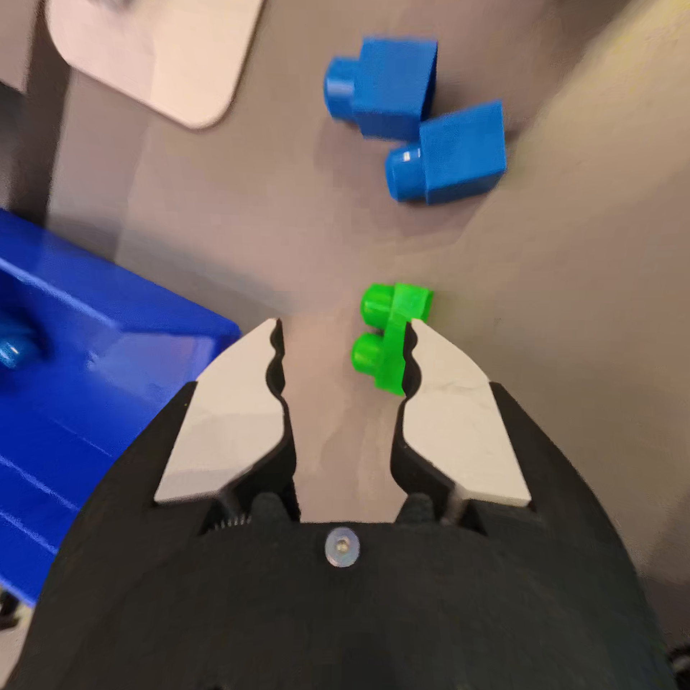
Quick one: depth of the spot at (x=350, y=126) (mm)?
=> 184
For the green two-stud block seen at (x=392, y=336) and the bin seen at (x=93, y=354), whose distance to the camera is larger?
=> bin
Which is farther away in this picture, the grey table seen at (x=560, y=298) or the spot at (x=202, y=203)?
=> spot at (x=202, y=203)
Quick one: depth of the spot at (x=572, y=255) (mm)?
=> 166
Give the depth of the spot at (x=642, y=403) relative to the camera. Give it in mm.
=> 170
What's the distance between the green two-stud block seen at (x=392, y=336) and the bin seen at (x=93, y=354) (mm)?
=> 284
